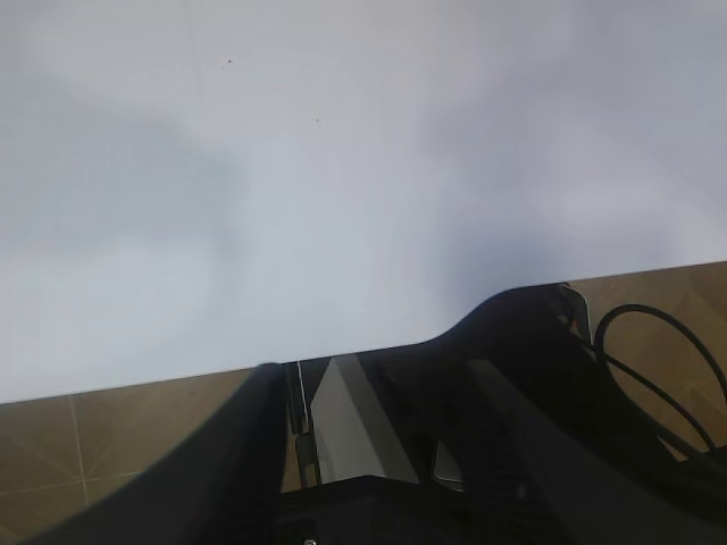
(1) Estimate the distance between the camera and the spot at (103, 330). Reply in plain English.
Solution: In camera coordinates, the spot at (103, 330) has a depth of 291 mm.
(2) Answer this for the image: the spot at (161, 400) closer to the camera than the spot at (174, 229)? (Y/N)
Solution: N
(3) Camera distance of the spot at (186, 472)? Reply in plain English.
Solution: The camera sees the spot at (186, 472) at a depth of 77 mm.
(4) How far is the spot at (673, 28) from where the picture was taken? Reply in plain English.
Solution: The spot at (673, 28) has a depth from the camera of 329 mm.
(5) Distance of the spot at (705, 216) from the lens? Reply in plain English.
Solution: The distance from the camera to the spot at (705, 216) comes out to 345 mm.
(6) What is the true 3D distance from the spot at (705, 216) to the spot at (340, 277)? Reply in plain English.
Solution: The spot at (705, 216) and the spot at (340, 277) are 228 mm apart.
